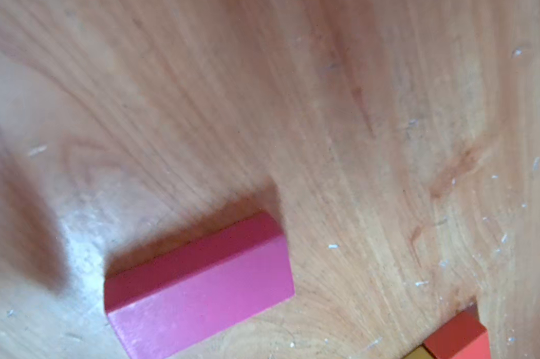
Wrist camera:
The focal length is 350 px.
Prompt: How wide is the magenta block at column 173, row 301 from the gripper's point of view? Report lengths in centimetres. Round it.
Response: 3 centimetres

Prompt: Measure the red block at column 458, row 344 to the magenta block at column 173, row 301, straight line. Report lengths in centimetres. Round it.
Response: 17 centimetres

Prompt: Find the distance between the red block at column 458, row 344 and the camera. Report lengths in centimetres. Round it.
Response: 19 centimetres

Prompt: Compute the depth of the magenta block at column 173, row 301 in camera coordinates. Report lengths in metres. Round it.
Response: 0.11 metres

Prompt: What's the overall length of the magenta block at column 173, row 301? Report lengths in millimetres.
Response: 59 millimetres

